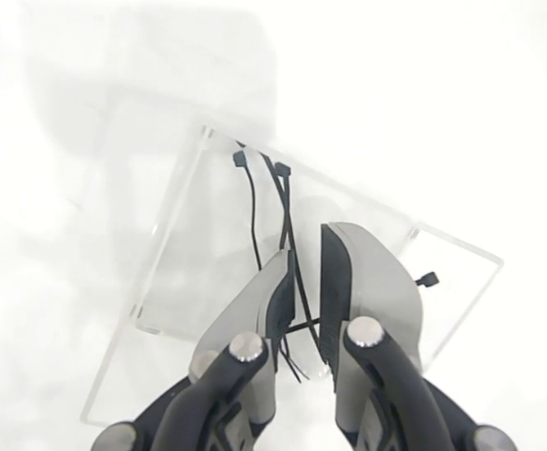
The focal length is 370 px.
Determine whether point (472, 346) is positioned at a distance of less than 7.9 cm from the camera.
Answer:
No
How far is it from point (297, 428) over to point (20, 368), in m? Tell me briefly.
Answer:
Between point (297, 428) and point (20, 368), the distance is 0.123 m.
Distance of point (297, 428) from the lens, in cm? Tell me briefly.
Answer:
Relative to the camera, point (297, 428) sits at a depth of 17.6 cm.
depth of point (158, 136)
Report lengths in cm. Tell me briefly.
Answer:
The estimated depth of point (158, 136) from the camera is 12.3 cm.
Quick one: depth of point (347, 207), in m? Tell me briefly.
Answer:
From the viewpoint of this photo, point (347, 207) is 0.136 m away.
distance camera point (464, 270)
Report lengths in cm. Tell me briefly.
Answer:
Looking through the camera, point (464, 270) is about 15.0 cm away.
